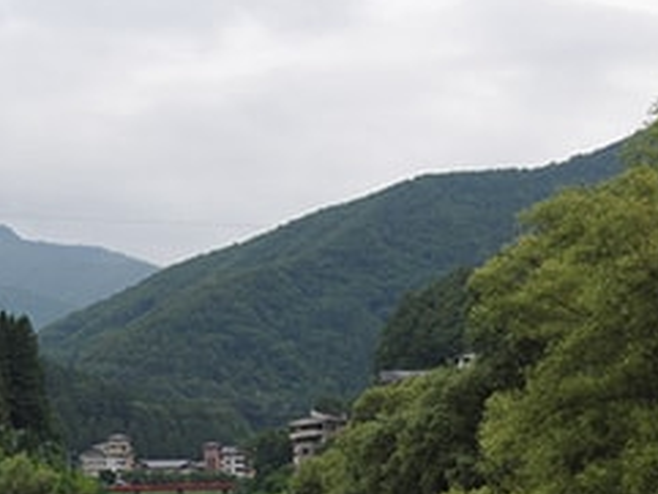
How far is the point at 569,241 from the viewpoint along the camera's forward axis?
96.5 ft

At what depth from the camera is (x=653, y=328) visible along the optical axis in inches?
952

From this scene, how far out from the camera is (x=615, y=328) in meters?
24.4

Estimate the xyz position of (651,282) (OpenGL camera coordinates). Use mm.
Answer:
(5730, -690, -23707)

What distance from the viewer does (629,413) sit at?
24.6 m

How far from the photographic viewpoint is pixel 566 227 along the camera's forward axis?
2892cm

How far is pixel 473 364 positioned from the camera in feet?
145

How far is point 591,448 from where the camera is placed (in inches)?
989

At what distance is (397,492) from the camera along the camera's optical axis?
4633 cm

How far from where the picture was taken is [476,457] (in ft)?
137
